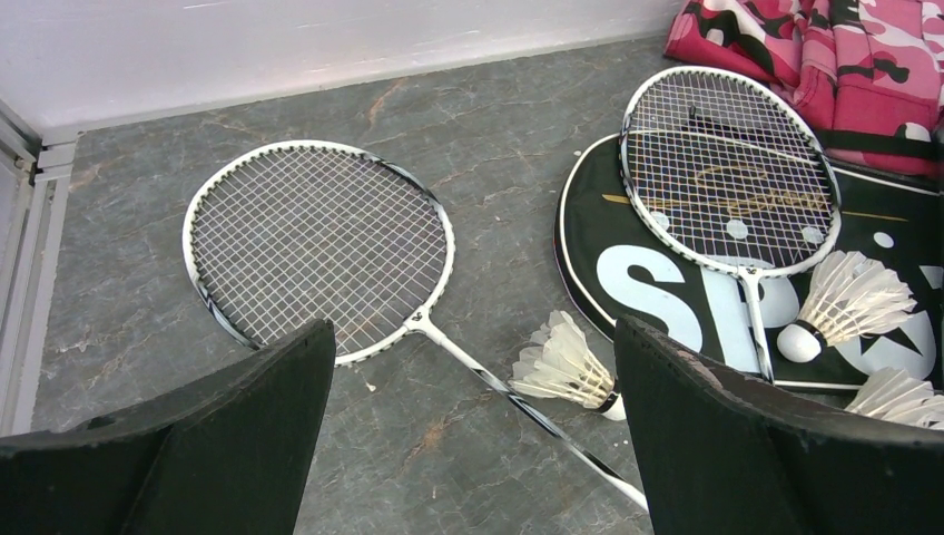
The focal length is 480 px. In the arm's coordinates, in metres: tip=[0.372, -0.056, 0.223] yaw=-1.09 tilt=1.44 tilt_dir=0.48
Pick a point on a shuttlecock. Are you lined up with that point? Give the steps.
Shuttlecock: pixel (567, 362)
Going straight down, the gripper lands at: (477, 459)
Error right in the image: about 0.059 m
Error up in the image: about 0.050 m
Image right, in the arm's axes = (cos(yaw), sin(yaw)) = (cos(-1.09), sin(-1.09)) = (0.462, -0.887)
Image up, in the arm's axes = (-sin(yaw), cos(yaw)) = (0.887, 0.462)
Move = error right * image right + error up * image up = 0.059 * (0.462, -0.887) + 0.050 * (0.887, 0.462) = (0.072, -0.029) m
Target = tip + move = (0.372, -0.056) + (0.072, -0.029) = (0.444, -0.085) m
Distance to move = sqrt(0.072^2 + (-0.029)^2) = 0.078 m
Lined up (within 0.02 m)? 0.078 >= 0.02, so no
